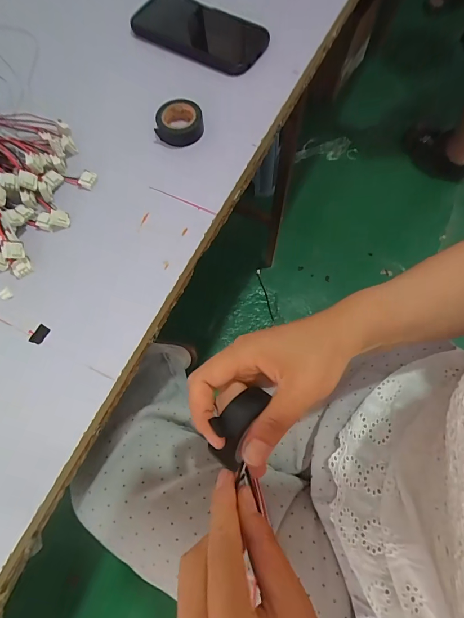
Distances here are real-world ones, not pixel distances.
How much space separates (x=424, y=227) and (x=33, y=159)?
1695mm

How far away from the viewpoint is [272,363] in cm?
24.3

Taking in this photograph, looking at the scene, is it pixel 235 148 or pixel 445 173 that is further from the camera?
pixel 445 173

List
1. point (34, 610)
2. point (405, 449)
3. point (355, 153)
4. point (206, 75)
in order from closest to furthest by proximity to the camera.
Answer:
point (405, 449), point (206, 75), point (34, 610), point (355, 153)

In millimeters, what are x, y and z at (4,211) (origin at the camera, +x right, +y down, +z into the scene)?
(-214, -92, 325)

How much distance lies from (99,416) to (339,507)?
10.27 inches

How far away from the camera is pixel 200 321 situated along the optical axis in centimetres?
128.8

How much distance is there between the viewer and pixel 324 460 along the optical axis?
40.2cm

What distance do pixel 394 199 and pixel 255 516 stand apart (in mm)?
1633

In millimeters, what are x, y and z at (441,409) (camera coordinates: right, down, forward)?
(213, 103, 352)

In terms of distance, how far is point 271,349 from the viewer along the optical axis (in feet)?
0.806

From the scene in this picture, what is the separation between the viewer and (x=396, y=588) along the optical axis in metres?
0.294

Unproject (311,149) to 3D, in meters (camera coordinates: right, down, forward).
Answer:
(0.354, -0.712, 1.545)

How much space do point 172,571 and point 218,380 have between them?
261 mm

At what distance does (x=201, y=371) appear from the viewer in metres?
0.237

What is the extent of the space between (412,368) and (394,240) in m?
1.444

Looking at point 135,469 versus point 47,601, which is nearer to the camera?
point 135,469

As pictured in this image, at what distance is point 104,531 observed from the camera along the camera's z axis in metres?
0.369

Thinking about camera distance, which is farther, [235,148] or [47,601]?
[47,601]

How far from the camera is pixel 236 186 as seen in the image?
369mm

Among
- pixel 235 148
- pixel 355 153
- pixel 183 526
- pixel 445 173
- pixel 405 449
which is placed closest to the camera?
pixel 405 449

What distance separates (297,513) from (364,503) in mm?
92

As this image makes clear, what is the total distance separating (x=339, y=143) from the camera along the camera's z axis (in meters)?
1.559
